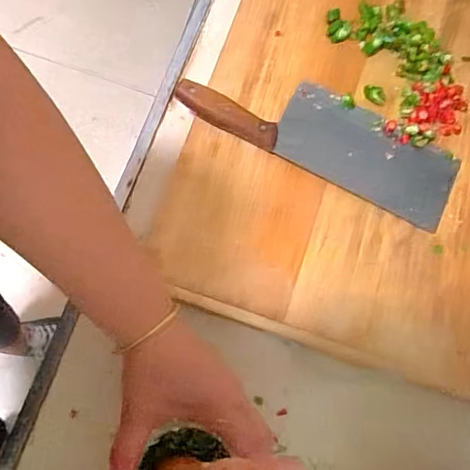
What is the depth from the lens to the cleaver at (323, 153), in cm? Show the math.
Edge pixels: (183, 79), (445, 208)
Actual size across the view ~ 31.8 cm
Apparent size = sqrt((445 - 183)**2 + (208 - 79)**2) = 292 px
Focal length ~ 460 px
Depth = focal length * actual size / apparent size = 460 * 31.8 / 292 = 50.1 cm
